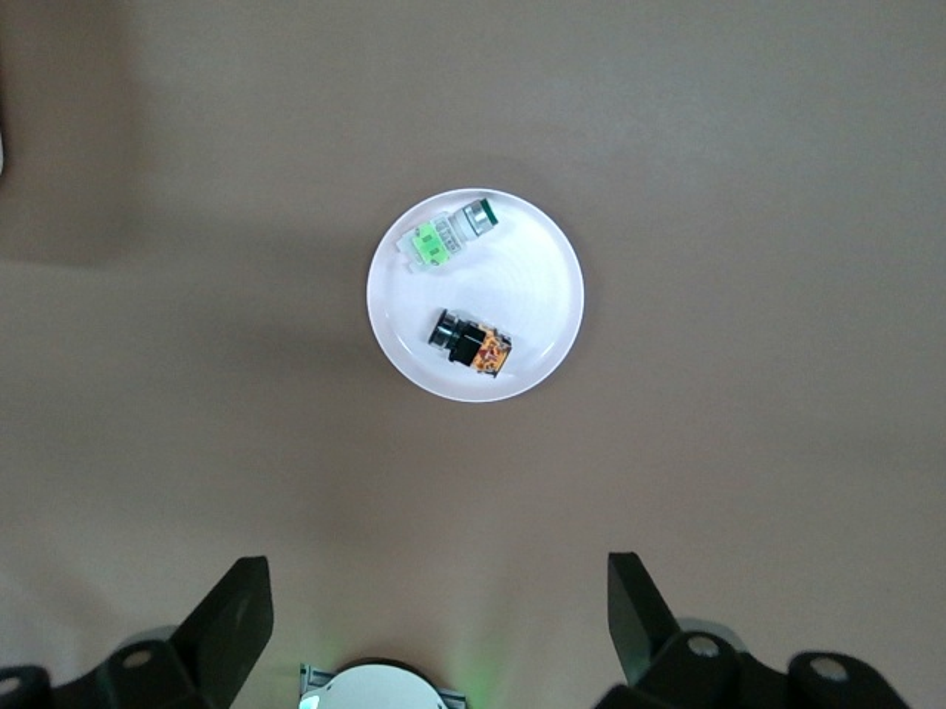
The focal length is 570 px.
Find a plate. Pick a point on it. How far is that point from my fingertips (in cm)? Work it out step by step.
Where the fingertips would meet: pixel (438, 565), depth: about 16.4 cm
Plate: pixel (513, 279), depth: about 49.3 cm
Forward = object depth - fingertip depth = 49.3 - 16.4 = 32.9 cm
Right of the fingertips: about 4.3 cm
Down from the fingertips: about -12.6 cm
Straight-line distance = sqrt(forward^2 + right^2 + down^2) = sqrt(32.9^2 + 4.3^2 + (-12.6)^2) = 35.5 cm
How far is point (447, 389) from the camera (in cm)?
51.5
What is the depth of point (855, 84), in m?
0.436
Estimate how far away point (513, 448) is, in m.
0.544
